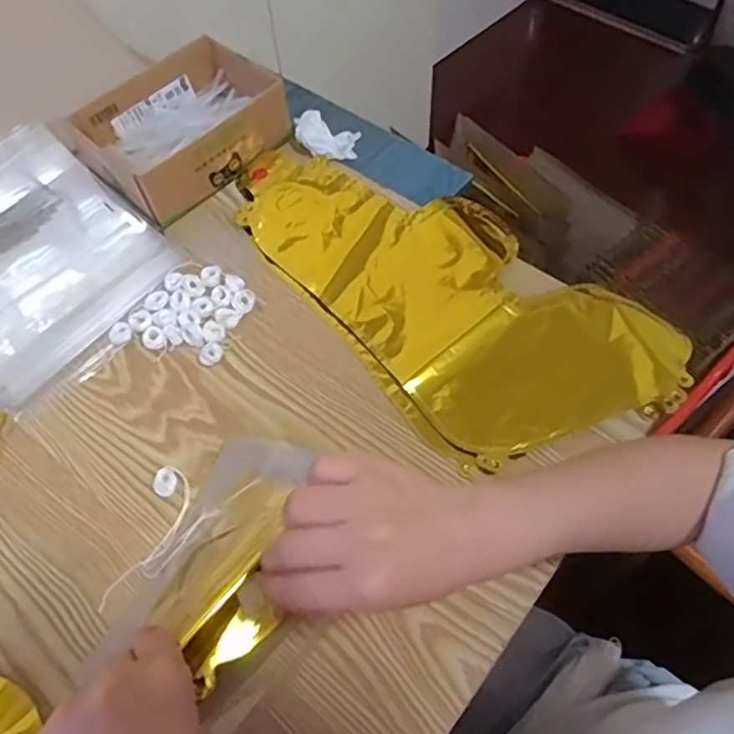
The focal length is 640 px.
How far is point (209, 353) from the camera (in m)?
0.55
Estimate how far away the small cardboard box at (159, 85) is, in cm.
65.5
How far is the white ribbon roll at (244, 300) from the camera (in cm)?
57.5
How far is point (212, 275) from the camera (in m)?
0.59
